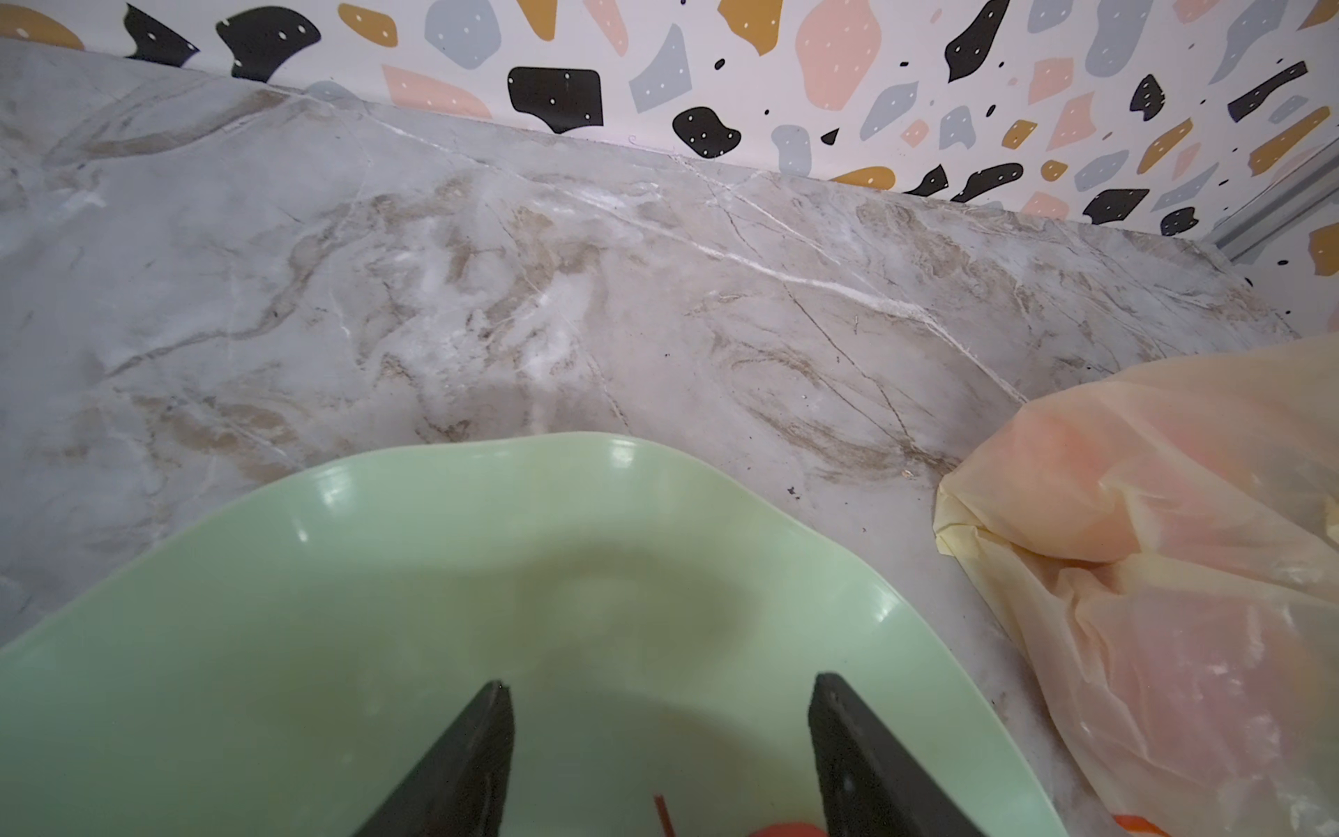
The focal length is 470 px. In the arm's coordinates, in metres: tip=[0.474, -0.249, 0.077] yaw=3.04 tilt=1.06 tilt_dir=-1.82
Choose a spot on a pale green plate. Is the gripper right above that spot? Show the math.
Pale green plate: pixel (360, 581)
Where the gripper would land: (619, 717)
Gap right in the image ≈ -0.067 m
Gap up in the image ≈ 0.022 m
Image right, in the arm's axes = (cos(yaw), sin(yaw)) = (cos(3.04), sin(3.04)) = (-0.995, 0.101)
Image up, in the arm's axes = (-sin(yaw), cos(yaw)) = (-0.101, -0.995)
Move = gap right * image right + gap up * image up = -0.067 * (-0.995, 0.101) + 0.022 * (-0.101, -0.995) = (0.064, -0.029) m
Goal = tip + move = (0.474, -0.249) + (0.064, -0.029) = (0.538, -0.278) m
Length of the move = sqrt(0.064^2 + (-0.029)^2) = 0.070 m
Lined up (within 0.02 m)? 0.070 >= 0.02, so no
